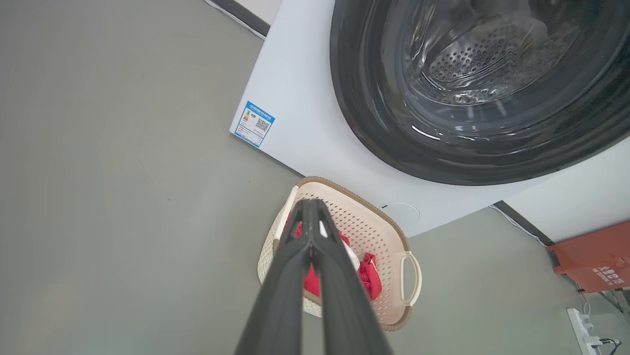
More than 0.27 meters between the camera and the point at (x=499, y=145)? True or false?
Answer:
True
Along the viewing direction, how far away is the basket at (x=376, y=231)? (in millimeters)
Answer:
557 millimeters
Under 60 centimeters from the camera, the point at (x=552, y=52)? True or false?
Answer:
True
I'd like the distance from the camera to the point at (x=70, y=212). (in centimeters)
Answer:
37.4 centimeters
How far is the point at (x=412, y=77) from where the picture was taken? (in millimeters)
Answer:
404 millimeters
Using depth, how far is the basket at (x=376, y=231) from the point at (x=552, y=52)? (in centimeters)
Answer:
44.1 centimeters
